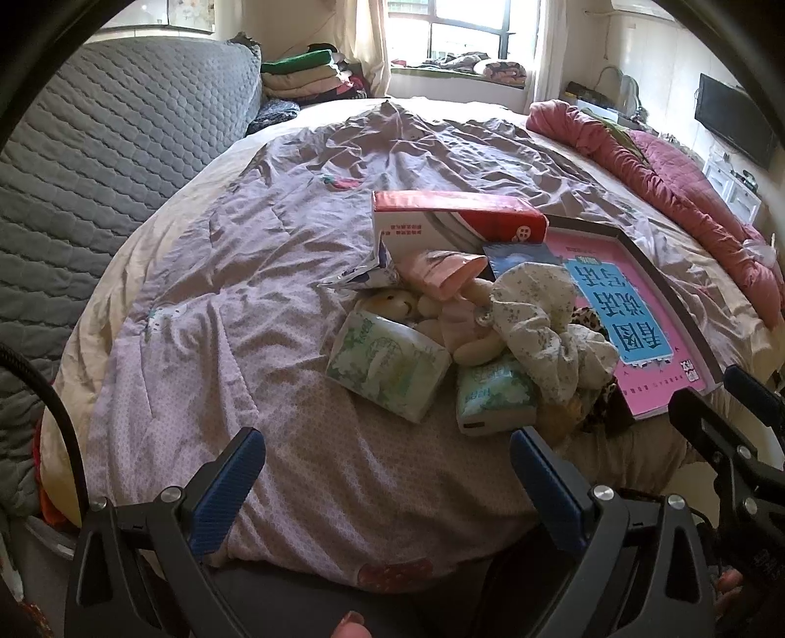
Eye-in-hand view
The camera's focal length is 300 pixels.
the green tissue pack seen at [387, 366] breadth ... 0.08 m
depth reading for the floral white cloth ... 0.17 m
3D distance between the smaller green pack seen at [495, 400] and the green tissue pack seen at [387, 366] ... 0.07 m
